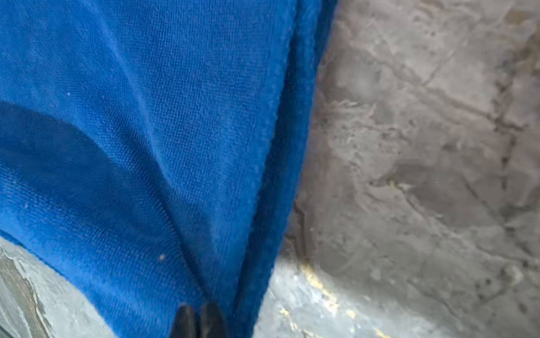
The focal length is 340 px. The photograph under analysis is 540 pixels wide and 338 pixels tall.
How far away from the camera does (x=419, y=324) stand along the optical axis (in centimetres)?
12.6

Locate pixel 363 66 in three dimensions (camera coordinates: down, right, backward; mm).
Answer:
(-31, 29, -114)

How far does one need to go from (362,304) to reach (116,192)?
0.331 ft

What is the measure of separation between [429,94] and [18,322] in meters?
0.258

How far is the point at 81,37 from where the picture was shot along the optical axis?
136mm

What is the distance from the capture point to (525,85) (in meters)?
0.105

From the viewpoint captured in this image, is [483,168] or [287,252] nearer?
[483,168]

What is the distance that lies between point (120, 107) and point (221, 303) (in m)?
0.085

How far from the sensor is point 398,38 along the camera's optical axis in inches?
4.34

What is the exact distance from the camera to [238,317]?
0.370ft

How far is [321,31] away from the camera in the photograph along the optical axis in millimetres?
113

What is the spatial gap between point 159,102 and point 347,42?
6.9cm

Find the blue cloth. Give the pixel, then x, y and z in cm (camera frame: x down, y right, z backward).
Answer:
(101, 42), at (-5.2, -7.4, -13.2)

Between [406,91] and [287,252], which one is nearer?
[406,91]

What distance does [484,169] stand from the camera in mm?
112

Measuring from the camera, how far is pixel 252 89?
115mm

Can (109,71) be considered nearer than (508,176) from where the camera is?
No

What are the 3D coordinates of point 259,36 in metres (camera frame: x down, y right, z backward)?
(-0.042, -0.004, -0.111)
